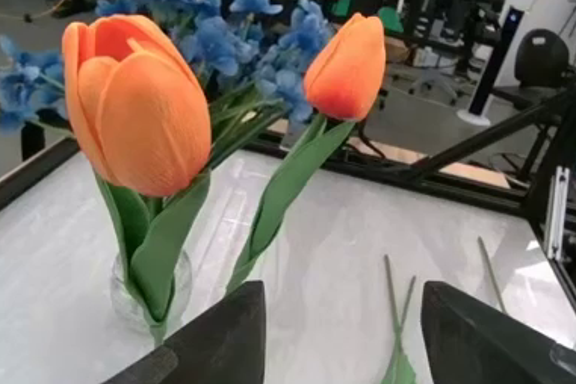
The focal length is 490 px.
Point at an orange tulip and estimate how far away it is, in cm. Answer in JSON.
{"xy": [135, 94], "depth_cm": 10.4}
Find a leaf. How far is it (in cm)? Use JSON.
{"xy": [154, 256], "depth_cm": 16.4}
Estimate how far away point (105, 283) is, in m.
0.506
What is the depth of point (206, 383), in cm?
6.4
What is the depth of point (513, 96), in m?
2.858
